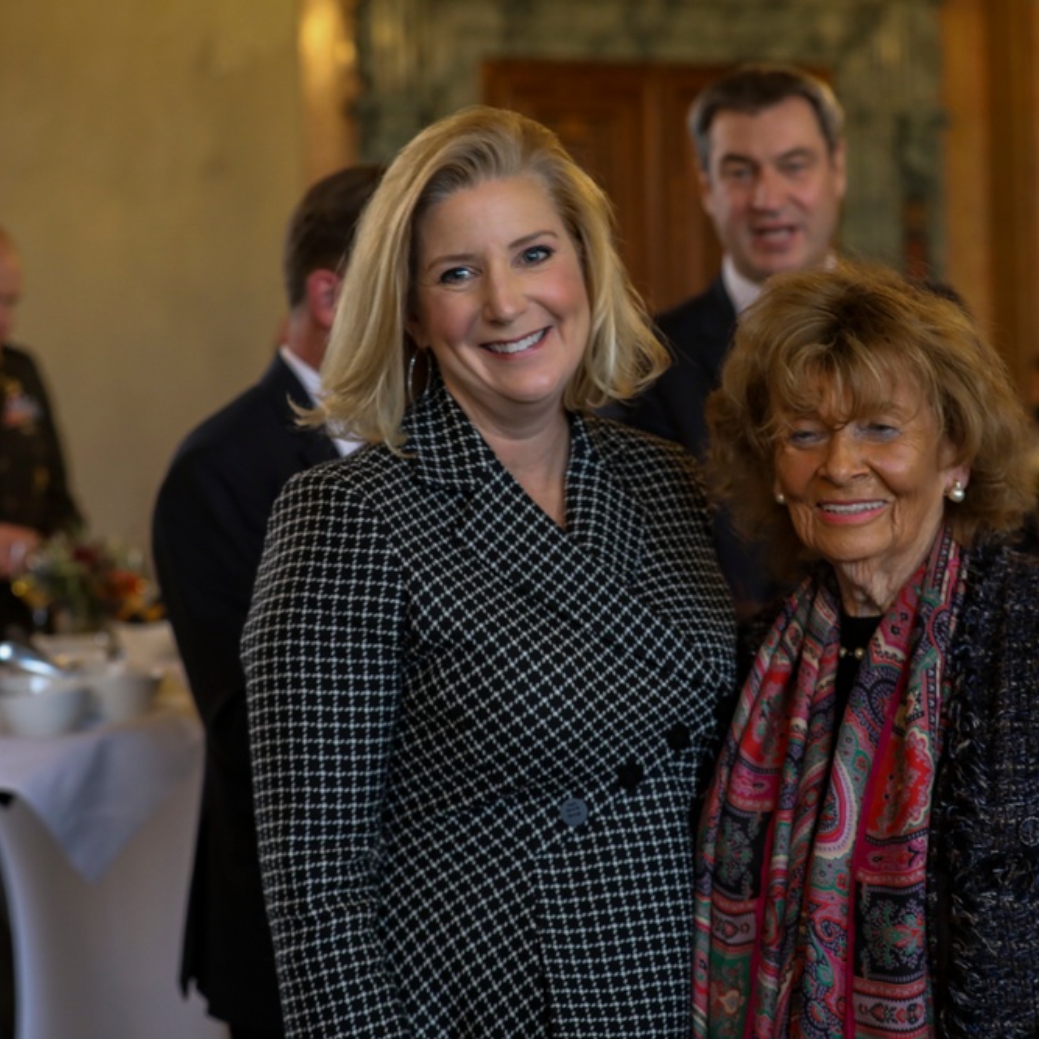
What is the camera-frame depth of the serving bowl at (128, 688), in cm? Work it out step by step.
Edges: (87, 680), (161, 680)
Real span across the view ≈ 16.2 cm
Apparent span = 161 − 87 = 74 px
Focal length ≈ 1670 px
Distance from the camera = focal length × real span / apparent span = 1670 × 16.2 / 74 = 365.6 cm
